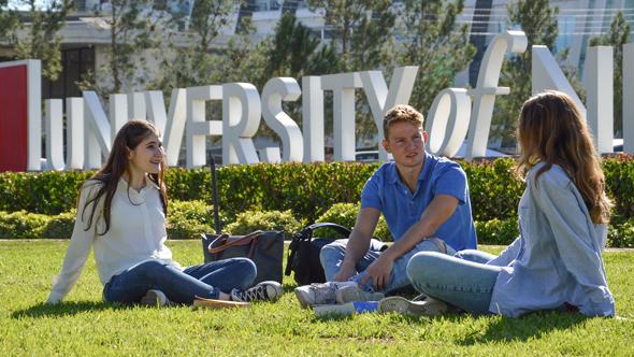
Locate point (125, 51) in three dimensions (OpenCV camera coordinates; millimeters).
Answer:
(-5117, -3398, 30169)

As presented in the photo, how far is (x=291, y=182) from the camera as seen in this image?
17.1 meters

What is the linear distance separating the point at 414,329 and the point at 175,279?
1936mm

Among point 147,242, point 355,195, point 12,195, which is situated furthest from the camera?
point 12,195

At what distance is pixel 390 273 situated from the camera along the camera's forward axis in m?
7.30

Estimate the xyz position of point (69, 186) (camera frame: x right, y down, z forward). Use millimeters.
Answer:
(-4276, 139, 19574)

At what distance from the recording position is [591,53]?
52.5 ft

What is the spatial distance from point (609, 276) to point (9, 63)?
53.4ft

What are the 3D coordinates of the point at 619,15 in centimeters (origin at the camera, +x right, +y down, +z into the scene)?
(875, -471, 3239)

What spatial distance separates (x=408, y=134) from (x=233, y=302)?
1.57 meters

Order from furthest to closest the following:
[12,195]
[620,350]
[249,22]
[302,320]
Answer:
[249,22], [12,195], [302,320], [620,350]

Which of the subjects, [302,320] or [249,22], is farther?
[249,22]

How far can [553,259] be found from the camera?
20.3ft

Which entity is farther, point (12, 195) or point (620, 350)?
point (12, 195)

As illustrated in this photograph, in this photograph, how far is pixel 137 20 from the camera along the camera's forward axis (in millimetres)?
31234

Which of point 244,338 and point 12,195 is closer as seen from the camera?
point 244,338

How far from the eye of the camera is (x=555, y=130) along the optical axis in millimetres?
6060

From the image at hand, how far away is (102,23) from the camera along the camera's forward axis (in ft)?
115

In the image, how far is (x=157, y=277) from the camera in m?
7.45

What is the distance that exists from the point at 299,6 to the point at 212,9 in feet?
54.9

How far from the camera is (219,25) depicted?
3034cm

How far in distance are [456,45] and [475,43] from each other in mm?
12815

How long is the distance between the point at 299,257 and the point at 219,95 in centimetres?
1207
